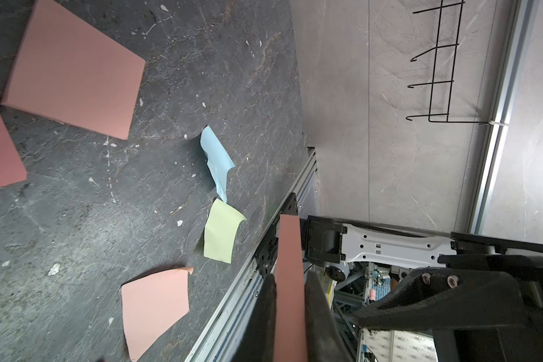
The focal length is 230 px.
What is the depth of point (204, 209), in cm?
31.1
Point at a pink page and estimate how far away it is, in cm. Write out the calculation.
Pixel: (75, 79)
Edge pixels: (63, 122), (92, 26)
Size in the image = √((92 − 63)² + (122 − 26)²) = 100 px
True size ≈ 7.6 cm
Depth = focal length × true size ÷ size in the image = 230 × 7.6 ÷ 100 = 17.5 cm
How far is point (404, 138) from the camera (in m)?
0.652
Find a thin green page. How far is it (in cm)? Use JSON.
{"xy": [225, 218], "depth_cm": 34.7}
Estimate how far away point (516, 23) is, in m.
0.449
